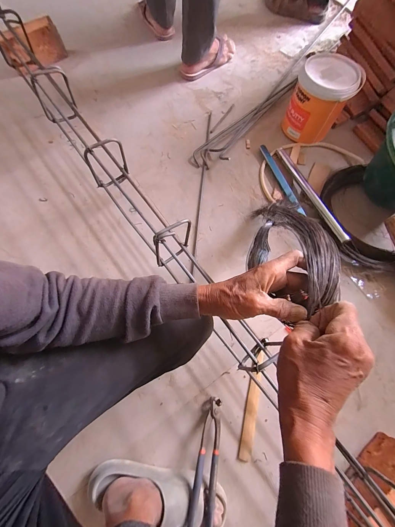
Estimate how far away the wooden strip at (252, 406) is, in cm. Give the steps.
Endpoints: (260, 351), (243, 462)
Physical size ≈ 26.3 cm
Size in pixels = √((260 - 243)² + (462 - 351)²) = 112 px
Focal length ≈ 230 px
Depth = focal length · physical size / size in pixels = 230 · 26.3 / 112 = 54.0 cm
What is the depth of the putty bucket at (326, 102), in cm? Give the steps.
Endpoints: (347, 57), (286, 137)
Physical size ≈ 29.9 cm
Size in pixels = √((347 - 286)² + (137 - 57)²) = 101 px
Depth = focal length · physical size / size in pixels = 230 · 29.9 / 101 = 68.1 cm
